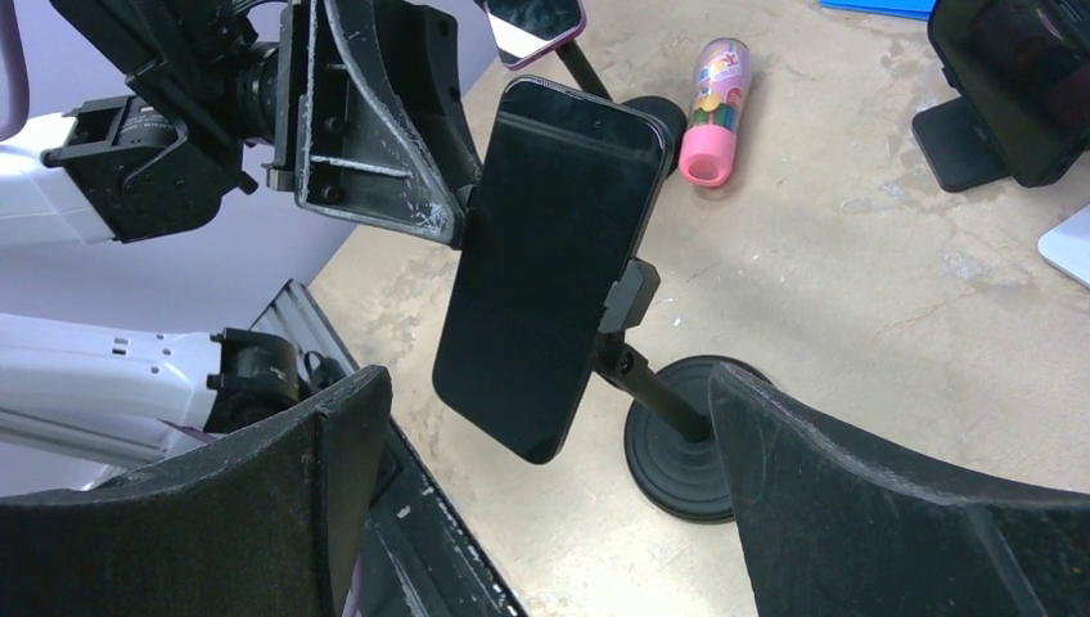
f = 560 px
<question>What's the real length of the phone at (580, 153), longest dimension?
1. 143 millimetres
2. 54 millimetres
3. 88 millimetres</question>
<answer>1</answer>
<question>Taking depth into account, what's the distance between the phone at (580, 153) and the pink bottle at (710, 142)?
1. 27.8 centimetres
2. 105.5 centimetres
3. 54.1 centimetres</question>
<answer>1</answer>
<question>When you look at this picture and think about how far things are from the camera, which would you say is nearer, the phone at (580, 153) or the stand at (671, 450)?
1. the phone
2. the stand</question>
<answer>1</answer>
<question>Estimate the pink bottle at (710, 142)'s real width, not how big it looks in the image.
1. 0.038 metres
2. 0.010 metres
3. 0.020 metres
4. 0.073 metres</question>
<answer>1</answer>
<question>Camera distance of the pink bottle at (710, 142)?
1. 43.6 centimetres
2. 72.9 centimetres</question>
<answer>1</answer>
